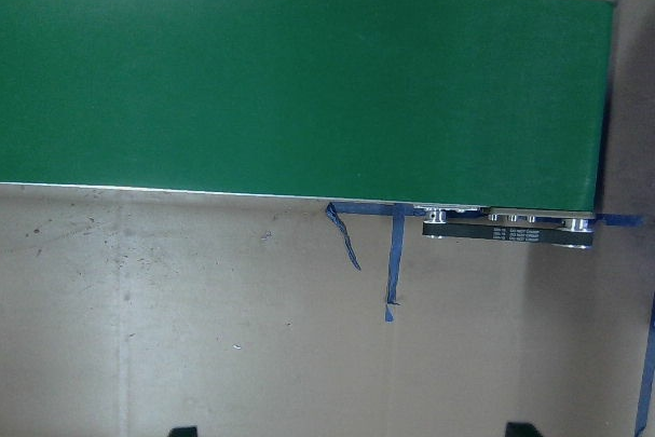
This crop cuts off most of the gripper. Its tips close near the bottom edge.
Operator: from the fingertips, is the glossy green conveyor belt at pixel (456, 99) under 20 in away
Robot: yes
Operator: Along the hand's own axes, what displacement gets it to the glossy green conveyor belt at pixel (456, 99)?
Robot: 3.7 in right, 5.8 in up and 8.9 in forward
